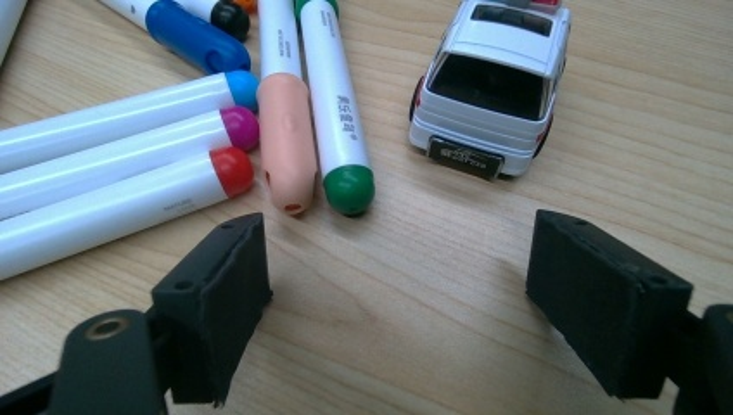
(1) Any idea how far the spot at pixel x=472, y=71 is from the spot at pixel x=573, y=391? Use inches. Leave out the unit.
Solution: 3.5
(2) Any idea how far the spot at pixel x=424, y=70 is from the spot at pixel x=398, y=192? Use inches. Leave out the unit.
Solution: 2.3
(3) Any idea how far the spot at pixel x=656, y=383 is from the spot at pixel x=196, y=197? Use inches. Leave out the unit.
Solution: 4.5
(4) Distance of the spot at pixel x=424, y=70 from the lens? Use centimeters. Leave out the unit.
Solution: 14.9
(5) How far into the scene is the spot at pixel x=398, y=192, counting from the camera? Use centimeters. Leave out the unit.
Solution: 12.2
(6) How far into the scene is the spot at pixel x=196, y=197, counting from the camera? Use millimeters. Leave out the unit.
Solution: 111
